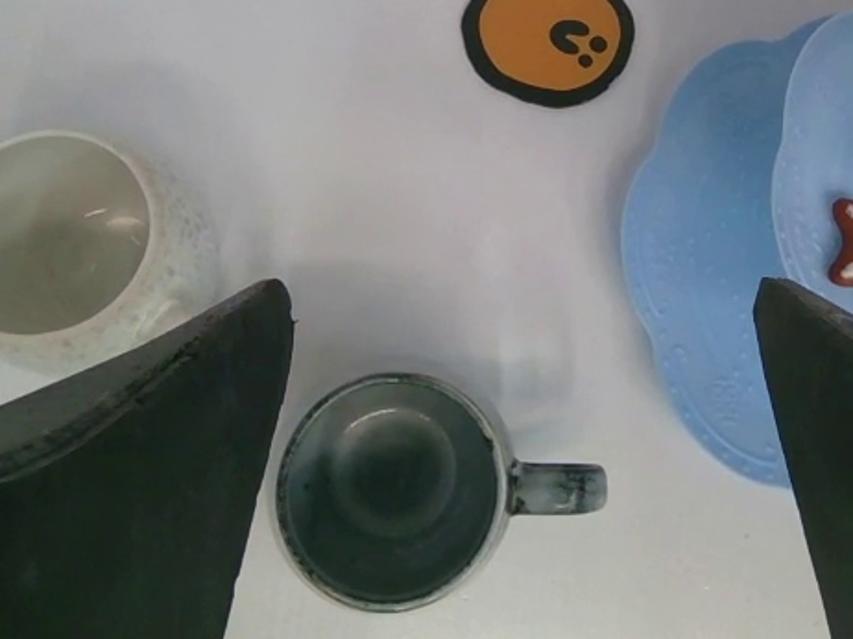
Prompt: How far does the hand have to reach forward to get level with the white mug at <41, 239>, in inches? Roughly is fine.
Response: about 5in

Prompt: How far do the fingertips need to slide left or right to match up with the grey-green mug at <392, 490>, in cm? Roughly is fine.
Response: 6cm left

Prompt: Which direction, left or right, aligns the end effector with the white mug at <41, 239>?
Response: left

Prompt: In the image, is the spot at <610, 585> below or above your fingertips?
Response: below

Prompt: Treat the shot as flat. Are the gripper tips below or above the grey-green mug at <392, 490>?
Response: above

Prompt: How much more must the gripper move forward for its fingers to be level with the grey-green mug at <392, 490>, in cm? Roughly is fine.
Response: about 4cm

